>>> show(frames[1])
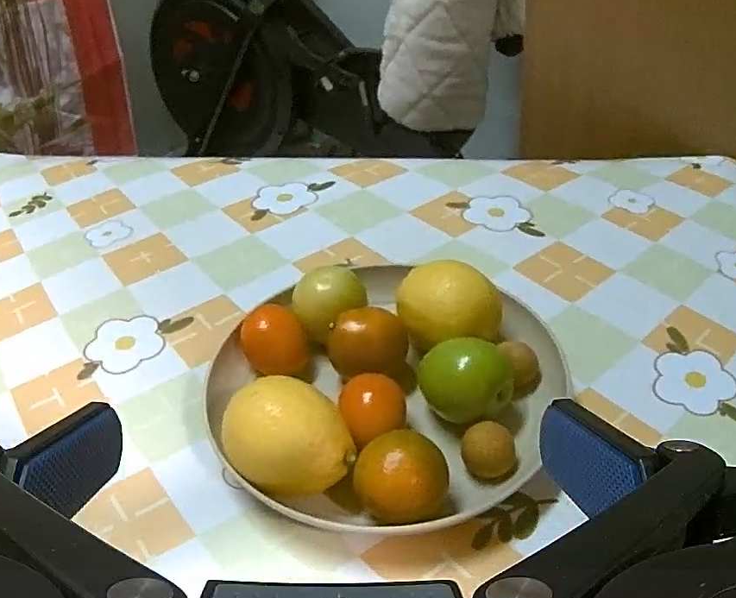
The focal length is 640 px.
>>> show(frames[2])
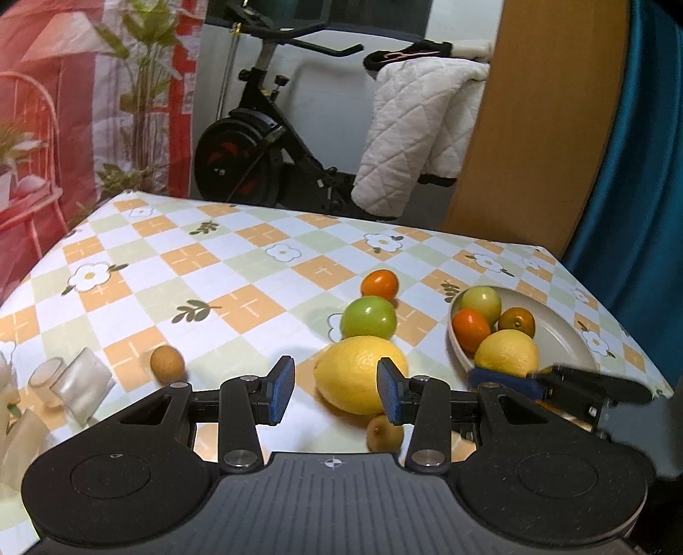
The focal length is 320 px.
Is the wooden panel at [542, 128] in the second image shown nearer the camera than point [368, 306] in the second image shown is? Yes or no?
no
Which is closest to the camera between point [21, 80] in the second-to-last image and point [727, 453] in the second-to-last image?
point [727, 453] in the second-to-last image
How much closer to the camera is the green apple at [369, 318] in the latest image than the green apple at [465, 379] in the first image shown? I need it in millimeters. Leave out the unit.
60
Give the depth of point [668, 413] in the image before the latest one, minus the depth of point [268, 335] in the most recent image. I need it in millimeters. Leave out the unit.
66
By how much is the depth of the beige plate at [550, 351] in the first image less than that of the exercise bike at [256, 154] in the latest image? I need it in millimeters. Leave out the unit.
769
